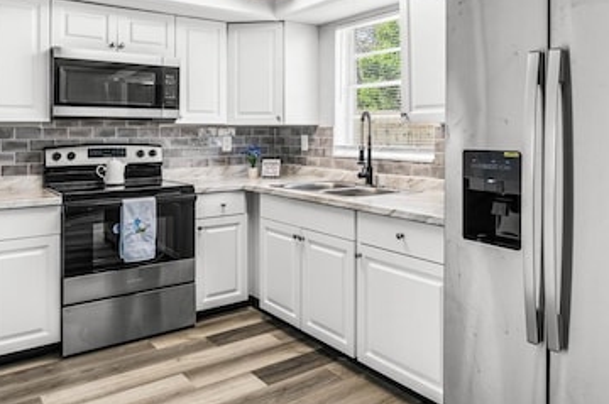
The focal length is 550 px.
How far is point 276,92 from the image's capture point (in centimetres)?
397

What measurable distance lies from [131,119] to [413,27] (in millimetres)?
1958

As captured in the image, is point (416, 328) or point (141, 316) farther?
point (141, 316)

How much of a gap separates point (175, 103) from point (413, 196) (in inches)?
66.1

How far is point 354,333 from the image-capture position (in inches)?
113

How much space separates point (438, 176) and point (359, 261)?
2.71 ft

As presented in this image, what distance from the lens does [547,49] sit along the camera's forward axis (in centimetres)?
162

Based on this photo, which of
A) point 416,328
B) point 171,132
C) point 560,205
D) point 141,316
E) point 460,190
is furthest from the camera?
point 171,132

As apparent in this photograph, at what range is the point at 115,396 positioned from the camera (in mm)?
2683

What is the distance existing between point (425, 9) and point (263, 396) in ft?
6.66

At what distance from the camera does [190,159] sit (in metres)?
4.14

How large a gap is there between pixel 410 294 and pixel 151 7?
244 cm

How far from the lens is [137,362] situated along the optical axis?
3.04 m

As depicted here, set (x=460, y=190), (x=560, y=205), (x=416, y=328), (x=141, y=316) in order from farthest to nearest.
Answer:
(x=141, y=316)
(x=416, y=328)
(x=460, y=190)
(x=560, y=205)

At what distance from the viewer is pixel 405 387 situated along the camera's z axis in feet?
8.69

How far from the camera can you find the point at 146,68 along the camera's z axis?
3.47 m

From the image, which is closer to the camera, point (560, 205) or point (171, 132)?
point (560, 205)

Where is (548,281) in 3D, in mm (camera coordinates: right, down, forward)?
(733, 234, 1661)

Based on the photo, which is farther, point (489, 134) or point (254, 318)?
point (254, 318)

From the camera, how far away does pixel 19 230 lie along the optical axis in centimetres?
295

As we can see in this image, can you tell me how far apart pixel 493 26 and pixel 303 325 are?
2.10 m

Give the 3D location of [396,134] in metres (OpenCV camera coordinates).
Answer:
(0.61, -0.45, 3.59)

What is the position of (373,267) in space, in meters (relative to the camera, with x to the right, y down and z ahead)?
(0.33, 0.31, 2.70)
